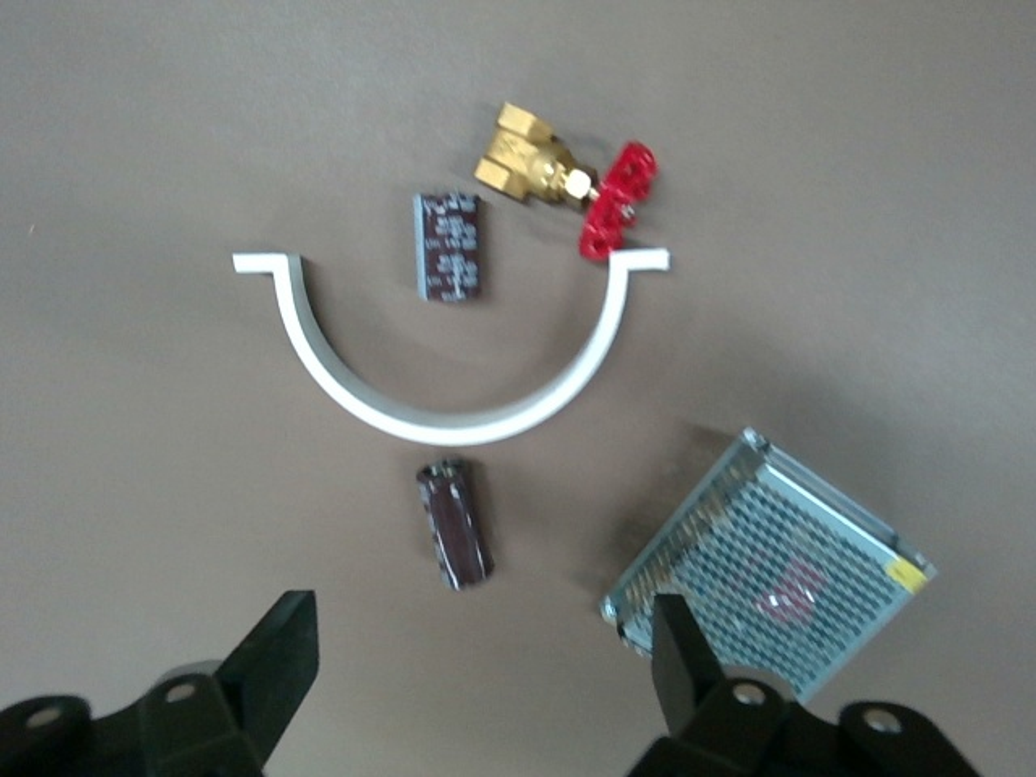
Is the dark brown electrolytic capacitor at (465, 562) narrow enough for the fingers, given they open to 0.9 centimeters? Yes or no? No
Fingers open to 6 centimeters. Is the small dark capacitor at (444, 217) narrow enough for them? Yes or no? Yes
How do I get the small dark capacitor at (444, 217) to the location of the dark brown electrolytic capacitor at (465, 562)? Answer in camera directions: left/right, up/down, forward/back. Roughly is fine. 0 centimeters to the right; 16 centimeters down; 5 centimeters forward
